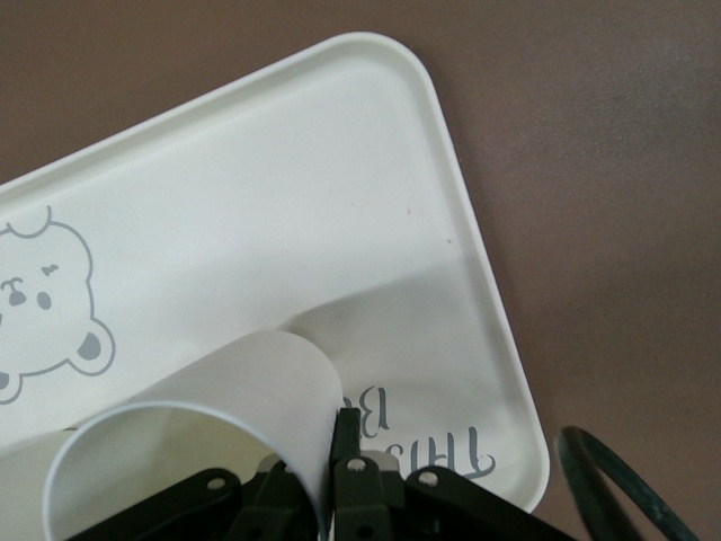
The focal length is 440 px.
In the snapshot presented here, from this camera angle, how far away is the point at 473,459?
0.199 m

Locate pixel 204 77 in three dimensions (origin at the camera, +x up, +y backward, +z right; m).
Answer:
(0.091, -0.201, -0.074)

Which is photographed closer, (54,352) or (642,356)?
(642,356)

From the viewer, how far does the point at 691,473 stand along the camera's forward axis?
18.6 centimetres

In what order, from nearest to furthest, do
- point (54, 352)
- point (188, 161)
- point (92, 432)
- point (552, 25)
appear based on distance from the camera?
point (92, 432) → point (552, 25) → point (188, 161) → point (54, 352)

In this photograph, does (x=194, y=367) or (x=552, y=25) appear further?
(x=552, y=25)

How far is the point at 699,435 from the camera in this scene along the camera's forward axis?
184 mm

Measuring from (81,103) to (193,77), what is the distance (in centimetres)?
6.1

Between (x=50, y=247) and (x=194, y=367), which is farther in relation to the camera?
(x=50, y=247)

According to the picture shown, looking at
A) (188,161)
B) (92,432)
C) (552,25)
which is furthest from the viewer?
(188,161)

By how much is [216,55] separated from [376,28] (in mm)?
74

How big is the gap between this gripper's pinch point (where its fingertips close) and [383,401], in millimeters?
44

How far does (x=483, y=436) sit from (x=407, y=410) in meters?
0.036

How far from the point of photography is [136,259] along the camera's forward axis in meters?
0.216

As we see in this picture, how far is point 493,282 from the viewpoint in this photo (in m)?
0.183

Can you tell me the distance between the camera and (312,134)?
0.193 meters

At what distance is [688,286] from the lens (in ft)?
0.584

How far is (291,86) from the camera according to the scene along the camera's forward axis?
0.191 meters

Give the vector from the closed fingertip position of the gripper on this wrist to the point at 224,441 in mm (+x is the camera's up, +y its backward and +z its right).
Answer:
(-9, -13, -46)

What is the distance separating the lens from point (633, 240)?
17.9cm

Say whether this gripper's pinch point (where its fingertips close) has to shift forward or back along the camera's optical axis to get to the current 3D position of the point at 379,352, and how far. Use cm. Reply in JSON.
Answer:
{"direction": "forward", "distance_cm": 3.7}

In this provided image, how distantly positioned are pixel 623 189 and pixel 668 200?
18 millimetres

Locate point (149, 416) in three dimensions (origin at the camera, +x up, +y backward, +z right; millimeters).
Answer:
(-52, -157, -77)

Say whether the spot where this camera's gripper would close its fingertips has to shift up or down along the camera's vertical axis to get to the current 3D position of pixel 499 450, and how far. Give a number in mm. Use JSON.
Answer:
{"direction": "down", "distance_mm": 21}

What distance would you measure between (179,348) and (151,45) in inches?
5.76

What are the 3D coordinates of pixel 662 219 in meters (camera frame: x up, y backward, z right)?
(0.022, -0.177, 0.123)

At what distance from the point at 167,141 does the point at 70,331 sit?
0.114 metres
